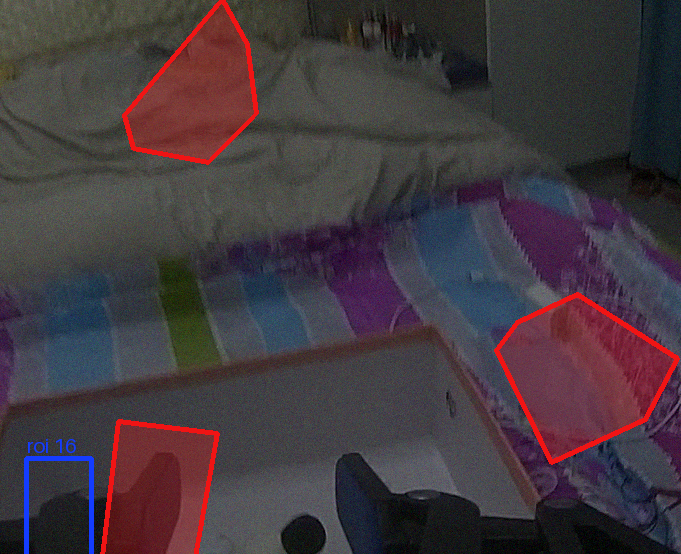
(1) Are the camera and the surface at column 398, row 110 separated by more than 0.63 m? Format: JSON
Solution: {"value": true}
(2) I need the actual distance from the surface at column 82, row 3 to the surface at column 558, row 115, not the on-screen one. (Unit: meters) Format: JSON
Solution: {"value_m": 1.586}
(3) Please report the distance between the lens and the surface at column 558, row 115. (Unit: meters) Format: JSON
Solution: {"value_m": 2.022}
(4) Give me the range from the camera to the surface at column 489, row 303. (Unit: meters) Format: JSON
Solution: {"value_m": 0.667}
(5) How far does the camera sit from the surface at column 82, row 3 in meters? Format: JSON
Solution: {"value_m": 1.666}
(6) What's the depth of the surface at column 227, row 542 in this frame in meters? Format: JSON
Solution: {"value_m": 0.434}
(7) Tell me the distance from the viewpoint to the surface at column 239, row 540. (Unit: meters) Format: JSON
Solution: {"value_m": 0.435}
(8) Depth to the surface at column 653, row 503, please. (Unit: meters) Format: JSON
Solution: {"value_m": 0.405}
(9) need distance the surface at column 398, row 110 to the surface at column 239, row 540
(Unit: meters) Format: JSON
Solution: {"value_m": 0.806}
